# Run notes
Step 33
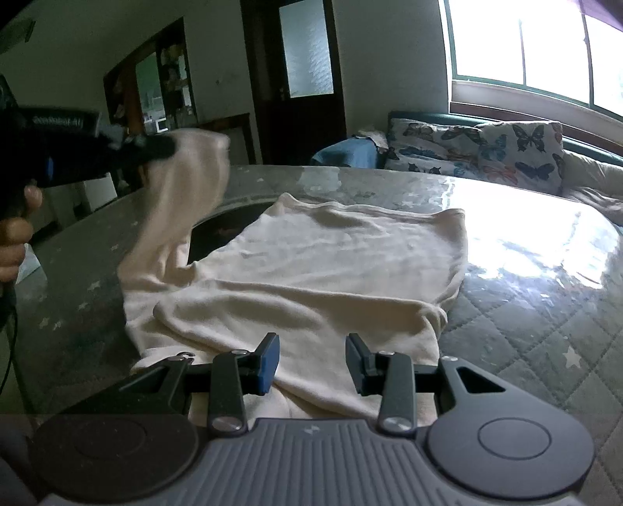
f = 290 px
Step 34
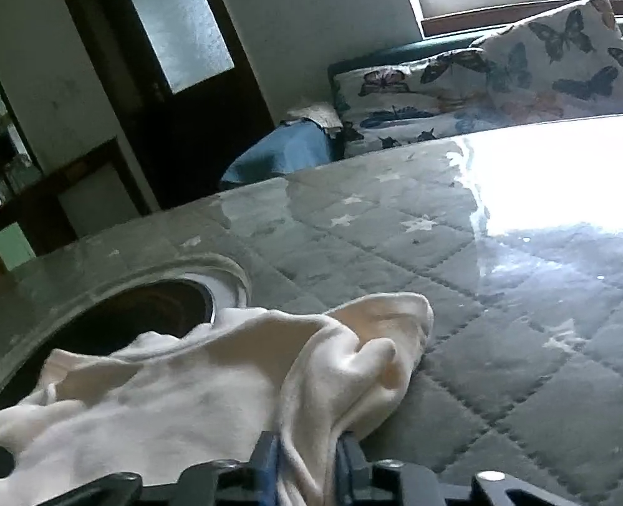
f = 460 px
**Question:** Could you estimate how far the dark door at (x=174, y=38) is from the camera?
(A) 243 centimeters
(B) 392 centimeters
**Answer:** A

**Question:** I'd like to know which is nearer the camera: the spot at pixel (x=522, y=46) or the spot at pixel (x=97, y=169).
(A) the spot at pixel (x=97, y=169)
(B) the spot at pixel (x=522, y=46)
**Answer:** B

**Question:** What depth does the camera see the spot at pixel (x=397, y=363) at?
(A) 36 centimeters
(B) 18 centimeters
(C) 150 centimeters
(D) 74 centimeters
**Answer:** B

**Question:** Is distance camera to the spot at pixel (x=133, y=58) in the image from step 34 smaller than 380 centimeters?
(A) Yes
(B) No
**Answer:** A

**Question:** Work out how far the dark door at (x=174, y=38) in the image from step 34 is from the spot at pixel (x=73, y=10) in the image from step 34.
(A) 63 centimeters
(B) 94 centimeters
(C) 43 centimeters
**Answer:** A

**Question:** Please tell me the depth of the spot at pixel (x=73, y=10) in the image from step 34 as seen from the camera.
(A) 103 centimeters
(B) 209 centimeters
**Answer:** B

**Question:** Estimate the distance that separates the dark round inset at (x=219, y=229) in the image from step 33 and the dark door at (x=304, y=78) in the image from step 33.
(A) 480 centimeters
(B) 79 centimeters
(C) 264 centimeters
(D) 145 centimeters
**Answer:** C

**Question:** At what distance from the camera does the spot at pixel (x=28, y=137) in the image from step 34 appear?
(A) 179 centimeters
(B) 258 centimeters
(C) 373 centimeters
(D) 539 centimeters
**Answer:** B

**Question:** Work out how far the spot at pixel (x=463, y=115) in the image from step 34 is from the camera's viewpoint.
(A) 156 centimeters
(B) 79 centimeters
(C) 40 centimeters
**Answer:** A

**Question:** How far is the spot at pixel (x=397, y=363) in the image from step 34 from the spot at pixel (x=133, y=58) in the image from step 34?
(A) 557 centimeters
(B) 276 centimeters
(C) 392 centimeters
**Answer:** B

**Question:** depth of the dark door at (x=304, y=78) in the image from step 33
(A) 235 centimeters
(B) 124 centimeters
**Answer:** A

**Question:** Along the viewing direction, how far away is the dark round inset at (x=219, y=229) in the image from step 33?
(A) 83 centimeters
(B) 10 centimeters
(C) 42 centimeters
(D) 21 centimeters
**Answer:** C

